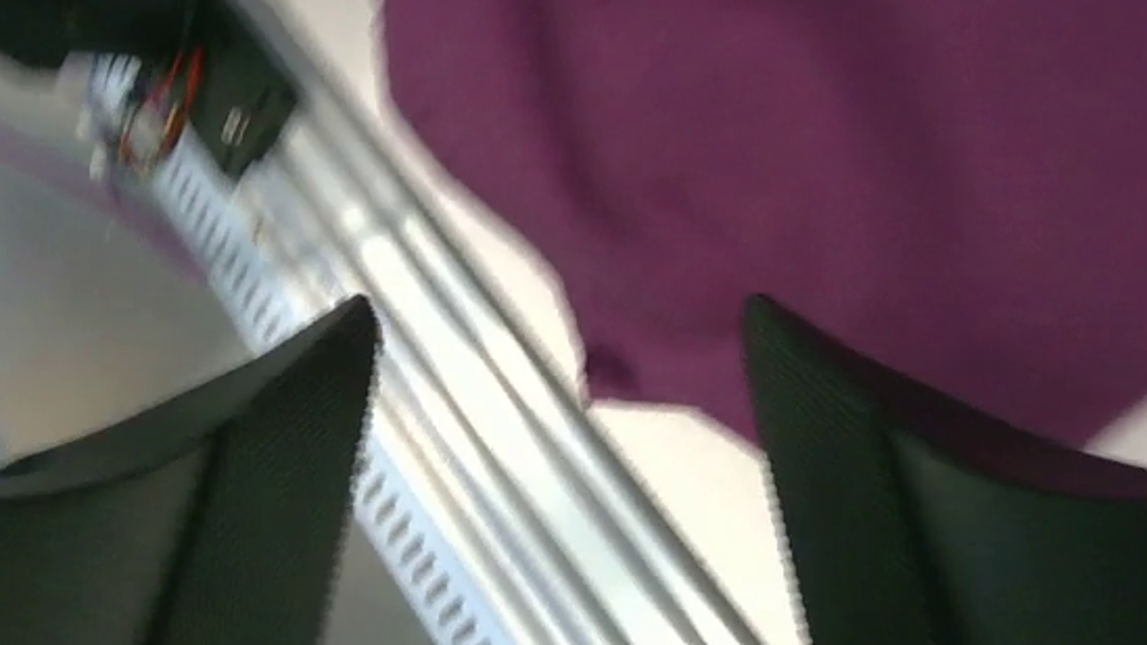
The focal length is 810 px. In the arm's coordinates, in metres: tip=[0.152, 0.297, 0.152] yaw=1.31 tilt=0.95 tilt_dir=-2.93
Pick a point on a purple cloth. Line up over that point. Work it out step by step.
Purple cloth: pixel (888, 53)
Where the gripper would land: (781, 250)
Offset right in the image ≈ 0.031 m
Offset up in the image ≈ 0.061 m
Image right, in the arm's axes = (cos(yaw), sin(yaw)) = (cos(1.31), sin(1.31)) = (0.258, 0.966)
Image up, in the arm's axes = (-sin(yaw), cos(yaw)) = (-0.966, 0.258)
Move = offset right × image right + offset up × image up = 0.031 × (0.258, 0.966) + 0.061 × (-0.966, 0.258) = (-0.051, 0.046) m
New position = tip + move = (0.152, 0.297) + (-0.051, 0.046) = (0.101, 0.343) m
Length of the move = √((-0.051)² + 0.046²) = 0.069 m
Already lined up (within 0.02 m)? 0.069 ≥ 0.02, so no
